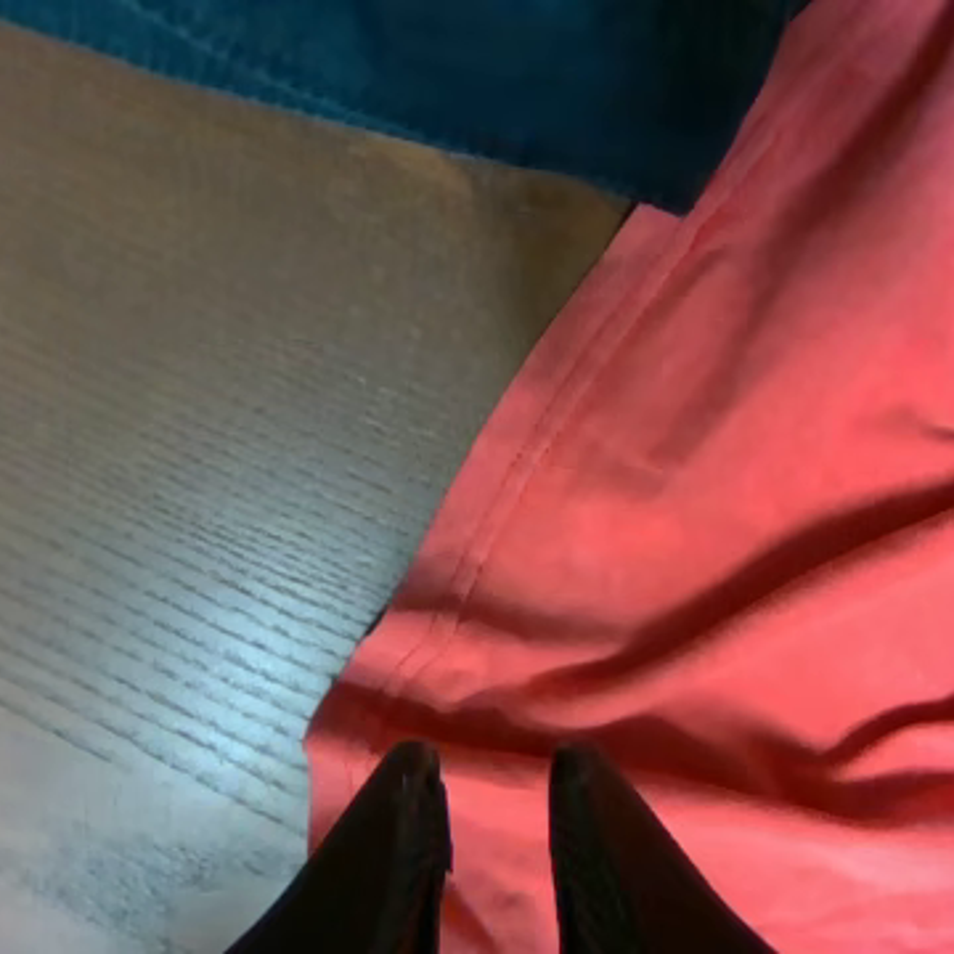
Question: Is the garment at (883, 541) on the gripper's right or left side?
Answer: right

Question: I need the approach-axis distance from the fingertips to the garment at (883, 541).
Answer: 135 mm

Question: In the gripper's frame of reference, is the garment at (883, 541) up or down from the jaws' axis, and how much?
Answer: 48 mm down

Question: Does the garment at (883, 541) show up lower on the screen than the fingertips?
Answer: no

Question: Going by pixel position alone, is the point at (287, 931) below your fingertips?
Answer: yes

